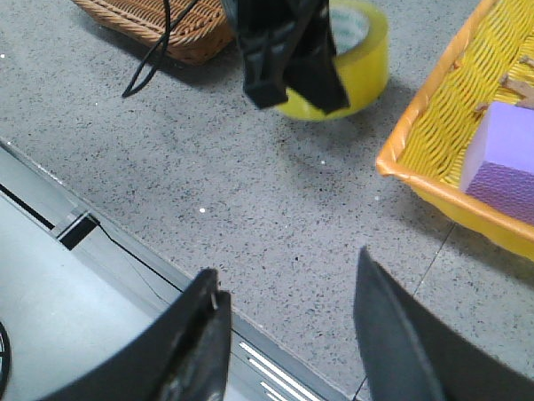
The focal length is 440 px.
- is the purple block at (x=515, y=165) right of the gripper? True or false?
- True.
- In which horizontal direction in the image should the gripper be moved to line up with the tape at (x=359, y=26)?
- Right.
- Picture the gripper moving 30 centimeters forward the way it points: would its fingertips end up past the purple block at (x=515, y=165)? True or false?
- True.
